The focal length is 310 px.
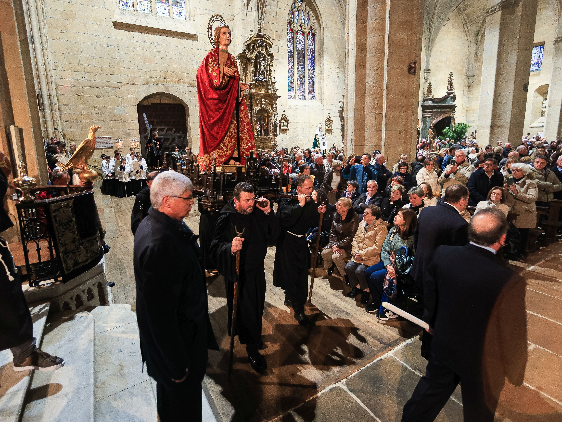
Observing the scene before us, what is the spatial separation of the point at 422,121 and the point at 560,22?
27.0ft

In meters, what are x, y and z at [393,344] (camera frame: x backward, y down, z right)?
(-3.41, 1.47, 1.25)

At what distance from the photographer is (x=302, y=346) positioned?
11.3ft

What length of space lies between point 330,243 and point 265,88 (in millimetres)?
12801

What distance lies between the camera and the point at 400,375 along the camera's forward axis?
296 cm

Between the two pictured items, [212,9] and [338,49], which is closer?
[212,9]

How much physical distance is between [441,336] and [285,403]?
1.47 m

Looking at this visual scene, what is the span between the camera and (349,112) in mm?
8536

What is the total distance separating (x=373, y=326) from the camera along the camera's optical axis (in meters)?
3.77

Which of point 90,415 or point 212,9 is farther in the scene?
point 212,9

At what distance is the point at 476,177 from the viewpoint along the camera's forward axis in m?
5.60

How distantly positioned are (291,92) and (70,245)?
1715 cm

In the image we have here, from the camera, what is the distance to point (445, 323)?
6.74 feet

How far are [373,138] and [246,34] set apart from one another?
440 inches

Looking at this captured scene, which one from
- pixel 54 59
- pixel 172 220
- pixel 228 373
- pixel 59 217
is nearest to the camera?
pixel 172 220

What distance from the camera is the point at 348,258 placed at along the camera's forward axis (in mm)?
4802

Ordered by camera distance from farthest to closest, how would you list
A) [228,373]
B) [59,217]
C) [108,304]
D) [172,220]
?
[108,304] → [59,217] → [228,373] → [172,220]

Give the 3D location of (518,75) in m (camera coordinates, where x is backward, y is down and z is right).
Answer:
(-9.97, -4.50, 7.85)

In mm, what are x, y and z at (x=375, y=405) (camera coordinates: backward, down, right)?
(-2647, 1659, 807)

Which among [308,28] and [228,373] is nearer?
[228,373]

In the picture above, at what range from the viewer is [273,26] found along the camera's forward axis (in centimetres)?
1666

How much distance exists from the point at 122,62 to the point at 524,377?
16.0 m

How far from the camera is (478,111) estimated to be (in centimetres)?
1111
